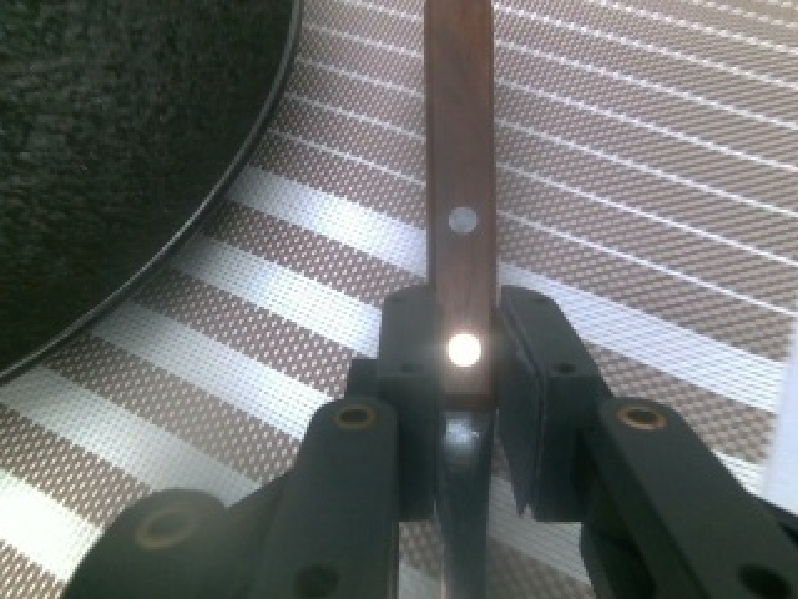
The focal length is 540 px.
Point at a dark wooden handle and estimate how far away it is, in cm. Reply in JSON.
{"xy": [455, 43], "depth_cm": 9.3}
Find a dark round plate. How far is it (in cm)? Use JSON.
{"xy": [81, 108], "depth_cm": 14.6}
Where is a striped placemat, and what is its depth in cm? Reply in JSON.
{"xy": [672, 101], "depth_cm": 14.0}
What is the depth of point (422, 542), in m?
0.090
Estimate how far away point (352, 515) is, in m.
0.053
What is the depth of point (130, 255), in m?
0.113
